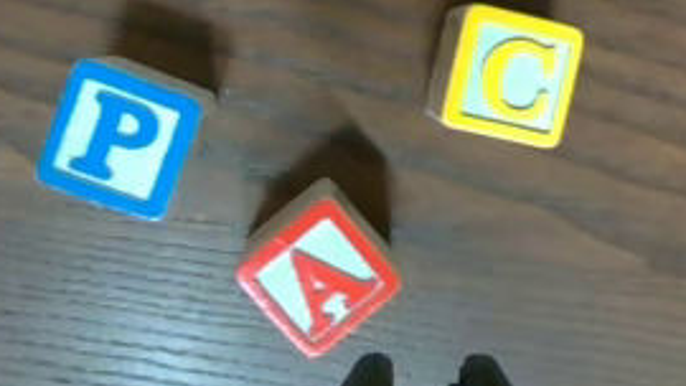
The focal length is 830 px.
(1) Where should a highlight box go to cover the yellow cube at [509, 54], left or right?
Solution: Right
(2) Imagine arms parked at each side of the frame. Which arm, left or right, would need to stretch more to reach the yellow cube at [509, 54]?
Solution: Left
